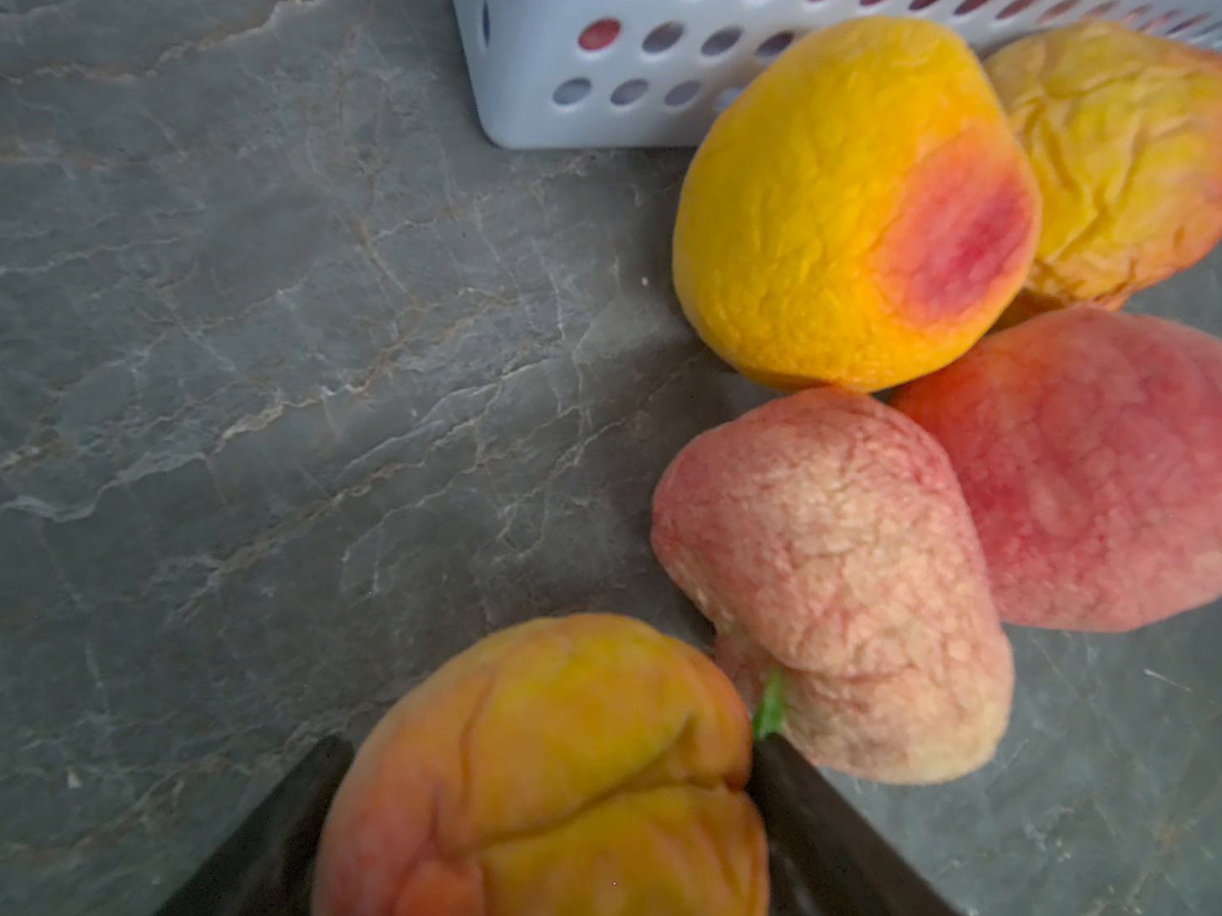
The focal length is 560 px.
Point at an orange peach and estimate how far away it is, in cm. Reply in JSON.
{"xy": [544, 802], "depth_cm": 6.8}
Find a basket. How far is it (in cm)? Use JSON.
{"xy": [615, 34], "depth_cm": 11.3}
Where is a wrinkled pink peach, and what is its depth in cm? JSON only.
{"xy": [1120, 432], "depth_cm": 10.2}
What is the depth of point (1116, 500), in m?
0.102
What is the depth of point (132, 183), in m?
0.115
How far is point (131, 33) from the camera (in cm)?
12.0
